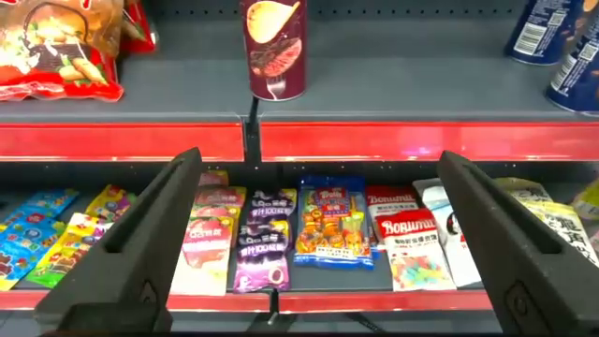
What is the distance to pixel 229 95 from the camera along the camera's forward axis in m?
0.348

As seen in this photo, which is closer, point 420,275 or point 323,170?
point 420,275

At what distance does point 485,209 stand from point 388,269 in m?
0.587

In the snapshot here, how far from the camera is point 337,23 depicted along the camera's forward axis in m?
0.518

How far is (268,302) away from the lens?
0.608m

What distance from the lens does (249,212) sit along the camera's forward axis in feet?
2.381

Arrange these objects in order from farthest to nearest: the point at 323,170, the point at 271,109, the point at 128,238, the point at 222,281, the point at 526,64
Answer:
the point at 323,170
the point at 222,281
the point at 526,64
the point at 271,109
the point at 128,238

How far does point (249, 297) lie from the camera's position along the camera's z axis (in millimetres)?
602

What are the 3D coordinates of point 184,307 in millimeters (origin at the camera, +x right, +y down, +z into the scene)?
(-231, 270, 619)

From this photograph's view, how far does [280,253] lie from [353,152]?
0.389m

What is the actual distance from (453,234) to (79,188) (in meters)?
0.924

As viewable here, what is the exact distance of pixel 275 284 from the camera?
0.602 meters

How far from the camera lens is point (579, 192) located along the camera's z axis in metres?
0.782

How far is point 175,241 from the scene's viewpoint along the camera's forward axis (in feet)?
0.322

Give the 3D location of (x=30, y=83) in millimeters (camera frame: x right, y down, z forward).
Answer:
(-305, -102, 346)

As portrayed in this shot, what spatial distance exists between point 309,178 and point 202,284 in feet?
1.106

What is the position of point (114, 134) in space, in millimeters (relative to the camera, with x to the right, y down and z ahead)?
(-194, -41, 322)

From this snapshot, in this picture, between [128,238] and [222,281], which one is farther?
[222,281]

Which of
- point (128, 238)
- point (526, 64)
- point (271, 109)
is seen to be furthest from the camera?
point (526, 64)

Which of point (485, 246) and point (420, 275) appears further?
point (420, 275)

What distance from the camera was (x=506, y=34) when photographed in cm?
48.0

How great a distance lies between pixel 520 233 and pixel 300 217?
61.4 cm

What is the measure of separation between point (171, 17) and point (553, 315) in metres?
0.620
